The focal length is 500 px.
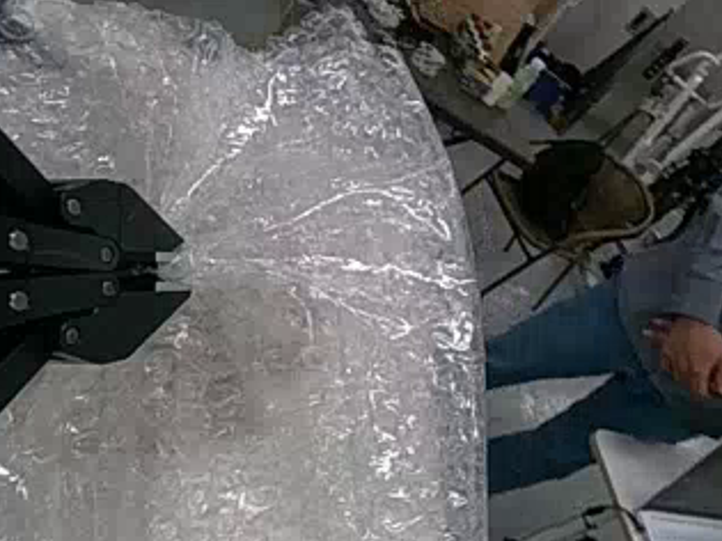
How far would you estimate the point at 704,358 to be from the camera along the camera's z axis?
0.772m

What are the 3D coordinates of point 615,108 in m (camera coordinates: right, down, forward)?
(2.199, -1.399, 4.149)

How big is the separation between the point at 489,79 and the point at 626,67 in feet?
10.494

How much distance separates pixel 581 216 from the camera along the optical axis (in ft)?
6.906

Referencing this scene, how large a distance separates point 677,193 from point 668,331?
2.237 meters

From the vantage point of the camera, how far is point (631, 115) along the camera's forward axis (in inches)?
125.05

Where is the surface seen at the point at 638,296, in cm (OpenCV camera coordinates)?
(53.6, 5.1, 92.8)

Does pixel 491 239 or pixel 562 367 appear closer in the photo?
pixel 562 367

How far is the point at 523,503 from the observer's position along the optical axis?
170.4 centimetres

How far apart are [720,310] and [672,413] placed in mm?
233

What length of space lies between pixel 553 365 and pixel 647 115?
2.807 metres

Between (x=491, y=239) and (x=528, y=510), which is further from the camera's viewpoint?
(x=491, y=239)

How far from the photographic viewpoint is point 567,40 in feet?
15.778

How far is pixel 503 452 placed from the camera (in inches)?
50.77

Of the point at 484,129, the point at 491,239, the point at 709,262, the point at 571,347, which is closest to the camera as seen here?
the point at 709,262

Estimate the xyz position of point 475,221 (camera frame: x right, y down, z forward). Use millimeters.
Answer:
(626, -269, 2682)

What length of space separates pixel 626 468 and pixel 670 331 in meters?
0.282

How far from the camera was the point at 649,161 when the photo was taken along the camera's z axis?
311.0 centimetres

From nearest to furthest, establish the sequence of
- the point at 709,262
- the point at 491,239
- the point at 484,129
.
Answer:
1. the point at 709,262
2. the point at 484,129
3. the point at 491,239

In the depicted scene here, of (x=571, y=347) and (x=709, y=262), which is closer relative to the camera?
(x=709, y=262)

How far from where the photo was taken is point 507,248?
2.659 metres

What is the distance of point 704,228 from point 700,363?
0.751ft

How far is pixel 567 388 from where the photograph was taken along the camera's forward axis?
2.253 metres
